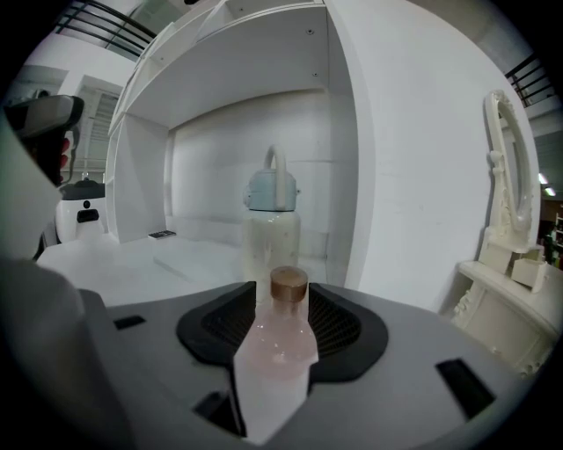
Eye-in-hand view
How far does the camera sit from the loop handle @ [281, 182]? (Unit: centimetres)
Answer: 15.2
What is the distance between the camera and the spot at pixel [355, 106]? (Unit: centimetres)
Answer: 8.9
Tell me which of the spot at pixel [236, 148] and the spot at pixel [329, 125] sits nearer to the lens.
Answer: spot at pixel [329, 125]
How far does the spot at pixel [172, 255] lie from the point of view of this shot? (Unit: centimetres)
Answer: 31.4
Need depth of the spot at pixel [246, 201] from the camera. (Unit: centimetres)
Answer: 17.3
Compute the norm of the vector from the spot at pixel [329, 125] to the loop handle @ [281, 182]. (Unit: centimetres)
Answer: 31.4
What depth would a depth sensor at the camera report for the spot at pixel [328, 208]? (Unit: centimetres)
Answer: 35.5
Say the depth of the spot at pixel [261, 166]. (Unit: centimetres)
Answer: 38.9
